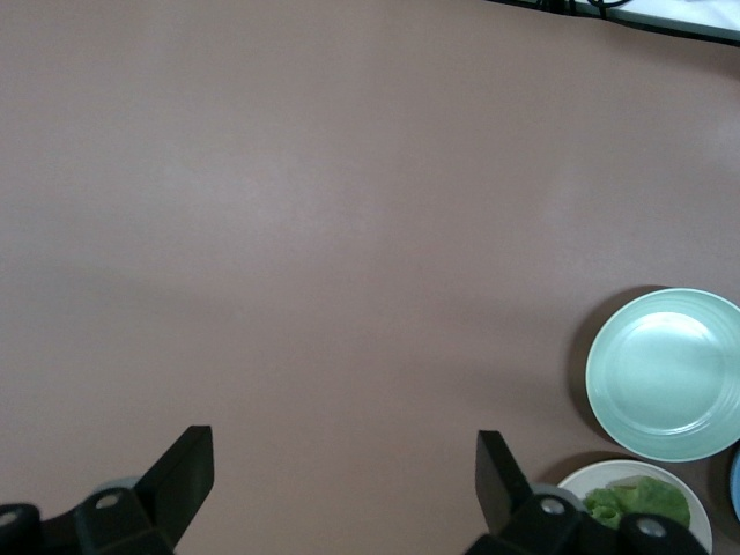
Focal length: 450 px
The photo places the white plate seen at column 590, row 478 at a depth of 52.5 centimeters.
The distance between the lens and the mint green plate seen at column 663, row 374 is 51.3 centimeters.
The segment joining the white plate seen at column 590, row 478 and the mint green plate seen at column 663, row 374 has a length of 14.8 centimeters.
